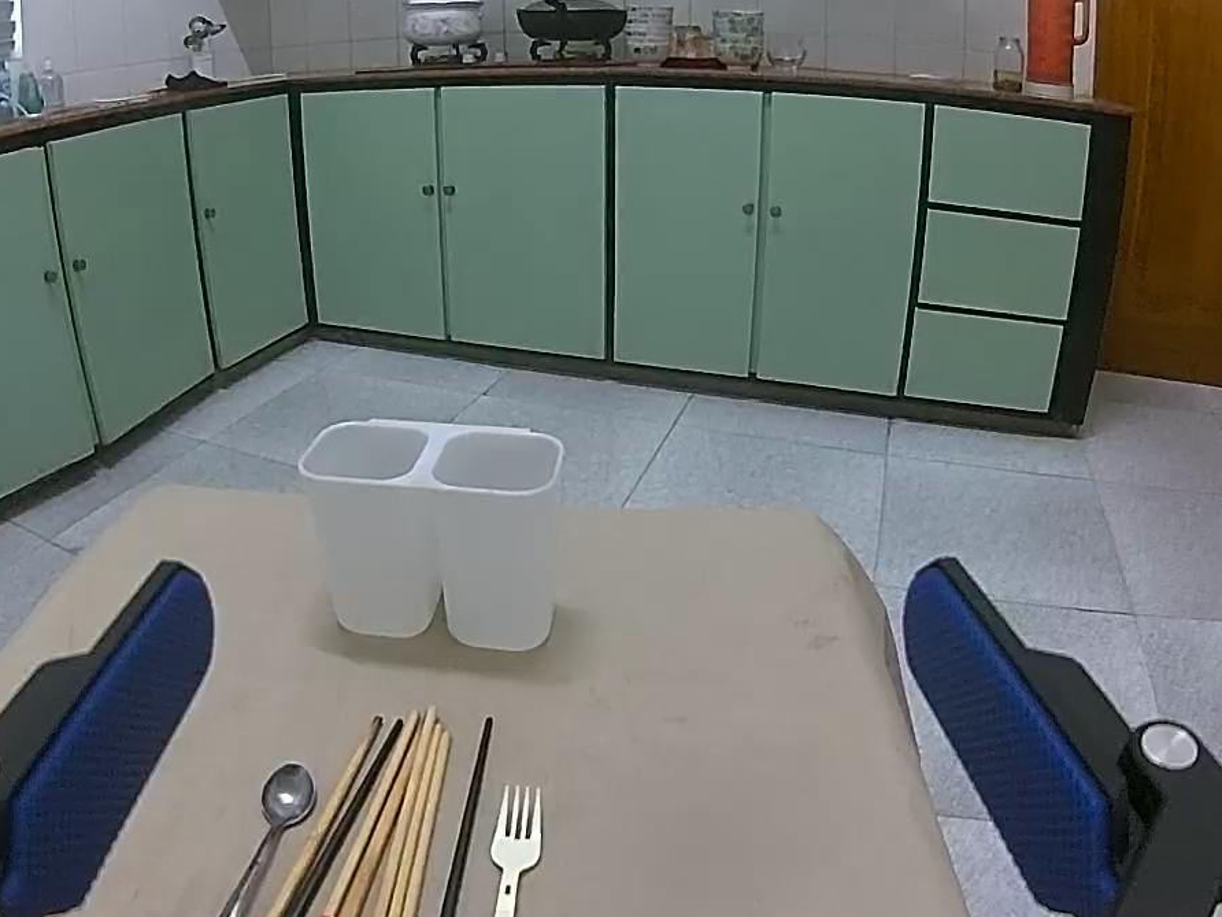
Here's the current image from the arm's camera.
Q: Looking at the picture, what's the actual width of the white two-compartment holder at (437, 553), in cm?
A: Around 14.5 centimeters across.
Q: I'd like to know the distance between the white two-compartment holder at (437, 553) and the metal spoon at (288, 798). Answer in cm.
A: Around 17.3 centimeters, point to point.
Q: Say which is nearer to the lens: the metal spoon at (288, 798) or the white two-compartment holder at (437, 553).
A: The metal spoon sits closer.
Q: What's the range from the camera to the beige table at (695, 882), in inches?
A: Close to 13.2 inches.
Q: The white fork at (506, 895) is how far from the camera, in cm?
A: That's 32.8 centimeters.
